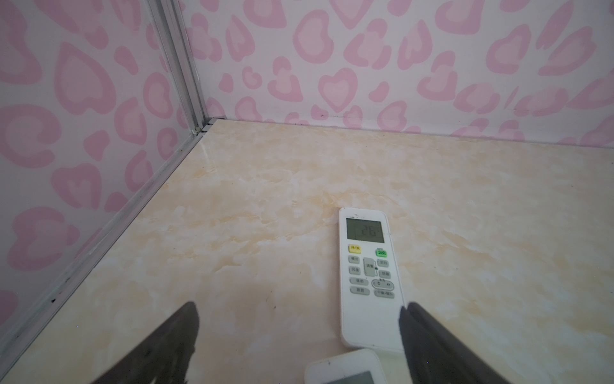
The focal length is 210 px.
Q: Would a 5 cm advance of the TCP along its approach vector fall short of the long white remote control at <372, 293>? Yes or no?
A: Yes.
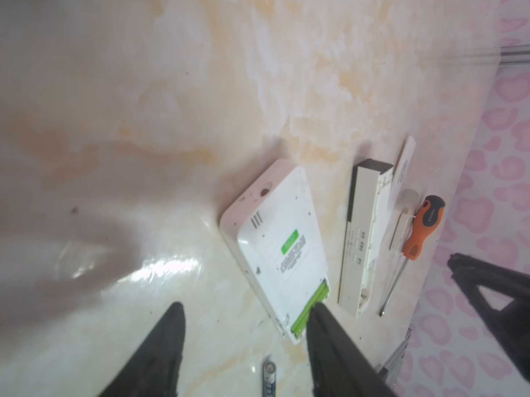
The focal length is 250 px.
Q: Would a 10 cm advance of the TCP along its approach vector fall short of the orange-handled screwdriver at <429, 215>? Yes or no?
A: Yes.
